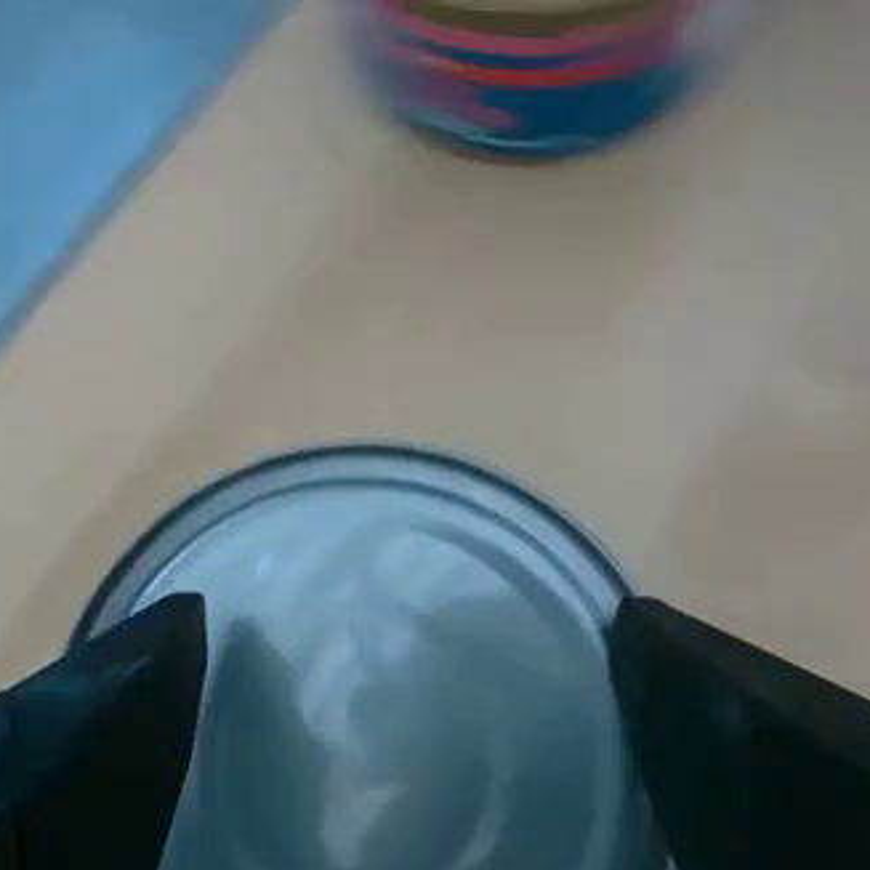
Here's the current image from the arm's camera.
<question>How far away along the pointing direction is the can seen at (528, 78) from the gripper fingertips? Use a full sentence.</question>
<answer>Along the tool axis, the can seen at (528, 78) sits beyond the tool tip by 3 in.</answer>
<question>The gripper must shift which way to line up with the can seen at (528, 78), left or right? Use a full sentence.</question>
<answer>To bring the tool in line with the can seen at (528, 78), nudge it right.</answer>
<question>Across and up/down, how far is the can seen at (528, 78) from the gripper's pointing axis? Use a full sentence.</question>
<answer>Aligning the claw with the can seen at (528, 78) in the end effector's frame takes 1 in to the right and 3 in up.</answer>
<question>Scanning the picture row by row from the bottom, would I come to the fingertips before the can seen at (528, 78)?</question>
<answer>Yes.</answer>
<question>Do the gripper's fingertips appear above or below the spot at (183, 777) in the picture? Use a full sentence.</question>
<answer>In the picture, the gripper's fingertips are above the spot at (183, 777).</answer>
